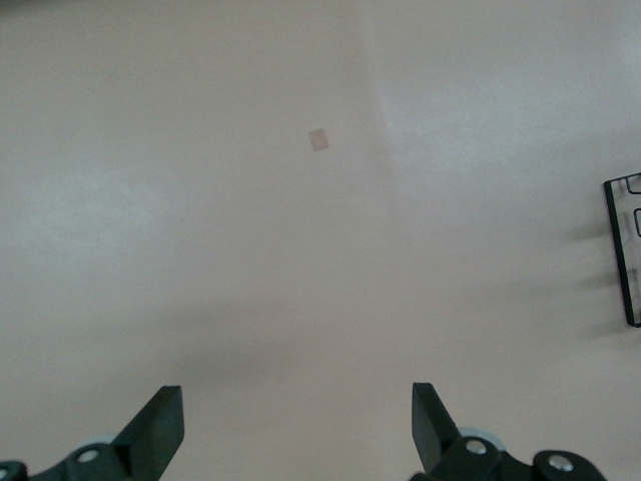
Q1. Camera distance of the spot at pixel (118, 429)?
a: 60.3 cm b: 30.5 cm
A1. a

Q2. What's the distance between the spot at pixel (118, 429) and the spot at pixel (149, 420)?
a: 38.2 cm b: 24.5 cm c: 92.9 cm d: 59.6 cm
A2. d

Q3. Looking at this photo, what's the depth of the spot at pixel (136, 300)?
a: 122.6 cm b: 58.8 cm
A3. b

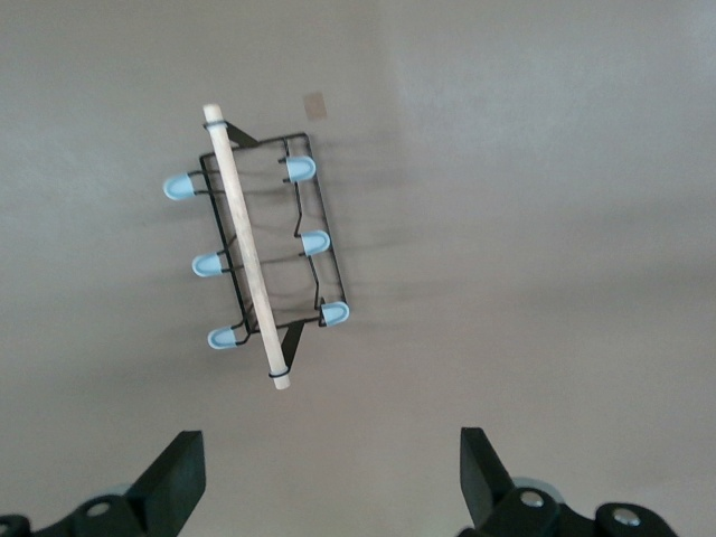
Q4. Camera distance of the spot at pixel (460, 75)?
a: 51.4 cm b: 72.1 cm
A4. a

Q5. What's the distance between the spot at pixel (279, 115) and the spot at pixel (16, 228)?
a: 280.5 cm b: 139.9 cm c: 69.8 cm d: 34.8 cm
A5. d

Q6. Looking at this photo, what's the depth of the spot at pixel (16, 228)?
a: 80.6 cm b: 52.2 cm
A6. b

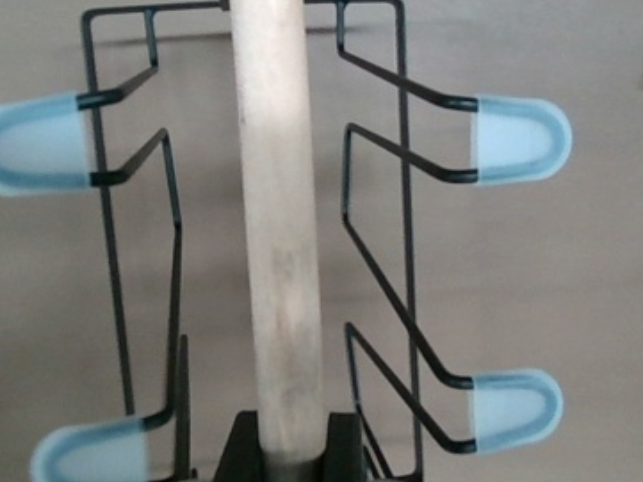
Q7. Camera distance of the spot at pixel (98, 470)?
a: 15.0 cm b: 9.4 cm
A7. a

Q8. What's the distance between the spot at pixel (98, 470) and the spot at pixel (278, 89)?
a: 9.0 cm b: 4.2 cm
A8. a

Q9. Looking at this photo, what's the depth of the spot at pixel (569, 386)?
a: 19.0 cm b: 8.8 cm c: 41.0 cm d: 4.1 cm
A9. c

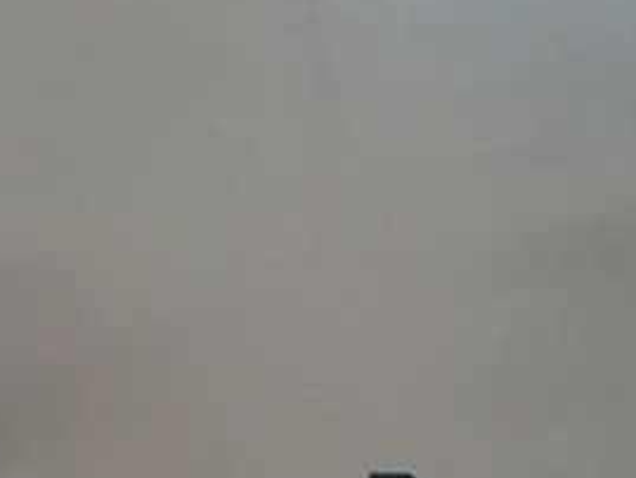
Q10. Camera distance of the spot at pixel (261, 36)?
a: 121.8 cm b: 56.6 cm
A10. b

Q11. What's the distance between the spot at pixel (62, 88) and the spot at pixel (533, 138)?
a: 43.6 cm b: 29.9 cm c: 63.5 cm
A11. b

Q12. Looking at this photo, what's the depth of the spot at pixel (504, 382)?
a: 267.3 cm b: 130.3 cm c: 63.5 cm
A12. c

